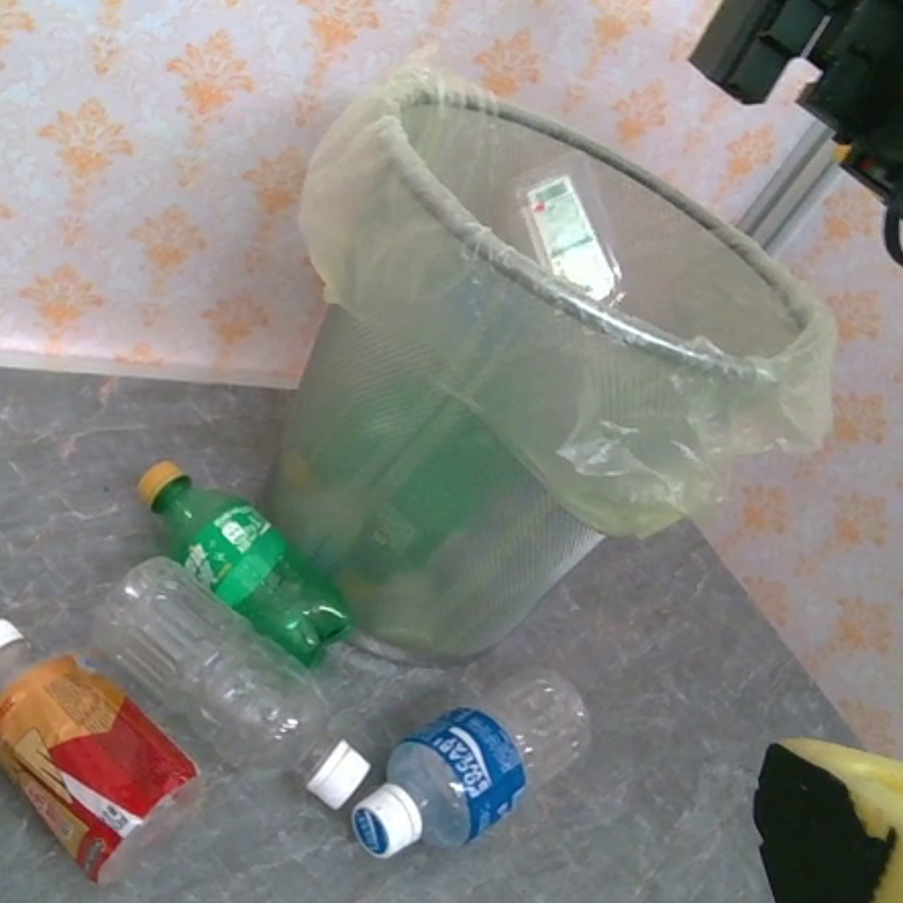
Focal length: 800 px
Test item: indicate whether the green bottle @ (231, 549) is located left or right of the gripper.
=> left
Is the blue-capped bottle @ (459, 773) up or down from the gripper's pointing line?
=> down
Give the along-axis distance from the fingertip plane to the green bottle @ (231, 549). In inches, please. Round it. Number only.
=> 13
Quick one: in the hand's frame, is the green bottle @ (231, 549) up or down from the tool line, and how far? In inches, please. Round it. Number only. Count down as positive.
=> 6
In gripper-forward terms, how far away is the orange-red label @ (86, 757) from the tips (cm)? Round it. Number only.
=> 19
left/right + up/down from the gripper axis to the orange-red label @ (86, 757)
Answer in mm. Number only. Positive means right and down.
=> (-119, 187)
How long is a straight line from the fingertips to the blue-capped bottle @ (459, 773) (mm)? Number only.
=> 343
